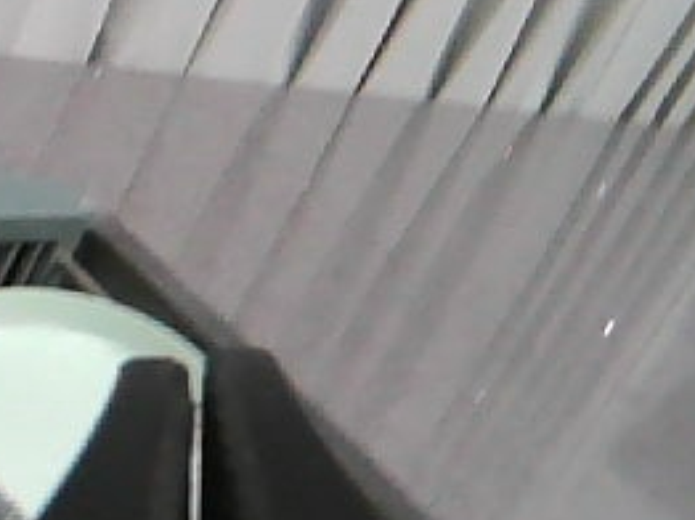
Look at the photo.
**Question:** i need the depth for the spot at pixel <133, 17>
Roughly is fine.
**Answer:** The depth is 92 centimetres.

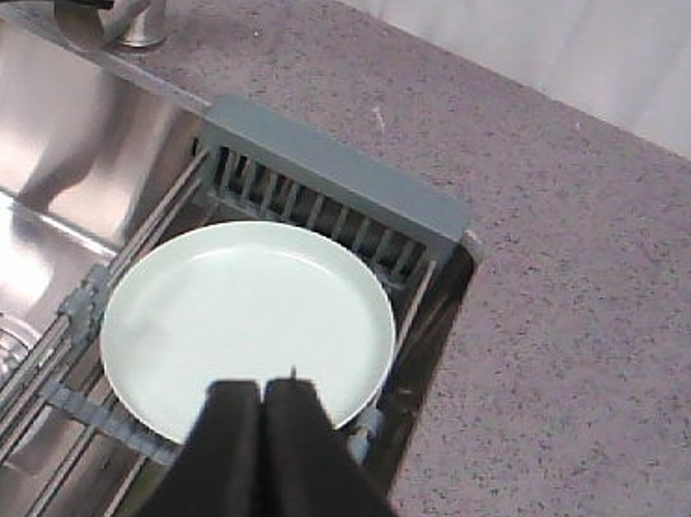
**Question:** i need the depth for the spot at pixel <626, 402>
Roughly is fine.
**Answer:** The depth is 57 centimetres.

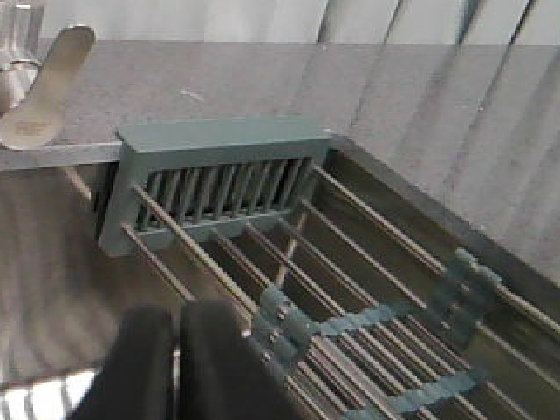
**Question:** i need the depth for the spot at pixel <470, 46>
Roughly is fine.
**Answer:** The depth is 108 centimetres.

